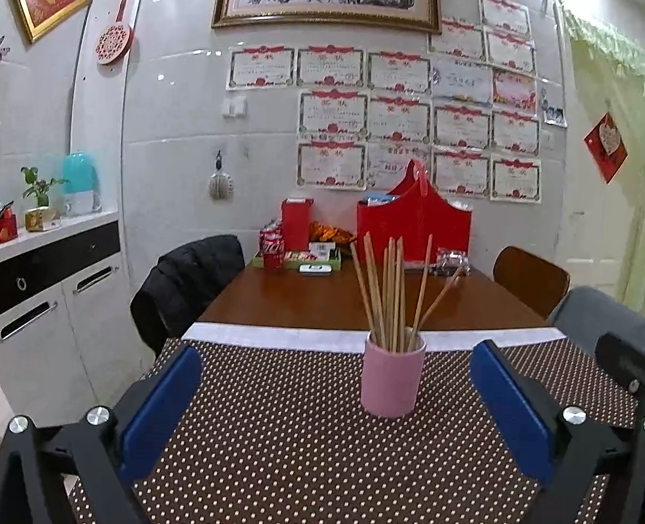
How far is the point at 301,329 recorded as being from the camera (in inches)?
26.52

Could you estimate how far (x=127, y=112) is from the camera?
1.213 metres

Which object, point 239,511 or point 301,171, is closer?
point 239,511

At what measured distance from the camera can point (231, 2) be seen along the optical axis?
1.063m

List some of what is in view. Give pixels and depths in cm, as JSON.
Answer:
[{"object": "brown polka-dot tablecloth", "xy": [310, 471], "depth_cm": 32.5}]

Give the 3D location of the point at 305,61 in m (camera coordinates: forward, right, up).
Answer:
(1.155, -0.076, 0.808)

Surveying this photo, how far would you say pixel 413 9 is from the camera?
105.7cm

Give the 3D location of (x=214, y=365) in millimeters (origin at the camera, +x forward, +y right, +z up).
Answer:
(525, -185, -177)

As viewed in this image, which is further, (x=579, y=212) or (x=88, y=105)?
(x=579, y=212)

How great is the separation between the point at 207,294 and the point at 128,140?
91.9cm

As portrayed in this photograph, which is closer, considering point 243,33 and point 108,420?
point 108,420

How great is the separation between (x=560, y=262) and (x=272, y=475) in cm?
166.2

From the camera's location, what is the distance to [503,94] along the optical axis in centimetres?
115.4

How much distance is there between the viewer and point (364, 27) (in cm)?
110.3

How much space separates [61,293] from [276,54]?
1.263 metres

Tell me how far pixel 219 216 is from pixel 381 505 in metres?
1.257

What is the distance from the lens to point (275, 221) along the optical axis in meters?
1.332

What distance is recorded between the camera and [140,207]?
1.336 metres
